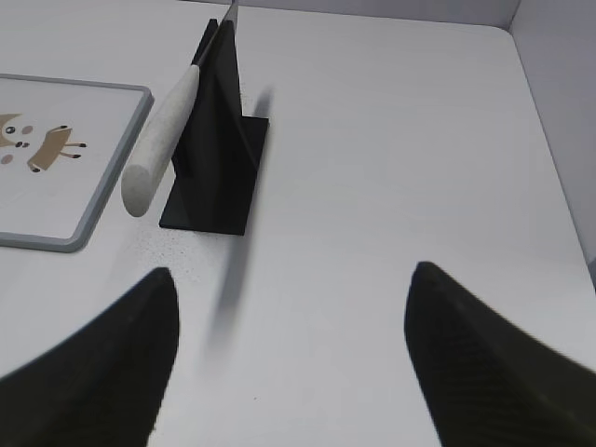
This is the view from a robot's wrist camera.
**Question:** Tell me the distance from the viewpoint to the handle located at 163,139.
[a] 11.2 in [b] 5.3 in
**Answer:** a

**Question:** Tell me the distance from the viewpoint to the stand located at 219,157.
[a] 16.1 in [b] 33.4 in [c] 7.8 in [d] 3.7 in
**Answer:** a

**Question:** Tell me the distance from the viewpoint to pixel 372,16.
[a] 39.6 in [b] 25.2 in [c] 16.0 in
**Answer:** b

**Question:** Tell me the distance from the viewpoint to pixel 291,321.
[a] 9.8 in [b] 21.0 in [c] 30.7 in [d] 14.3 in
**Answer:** d

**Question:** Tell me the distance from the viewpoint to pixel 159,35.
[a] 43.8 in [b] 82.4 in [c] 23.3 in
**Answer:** c

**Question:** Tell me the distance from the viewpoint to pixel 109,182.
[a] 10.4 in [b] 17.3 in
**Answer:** b

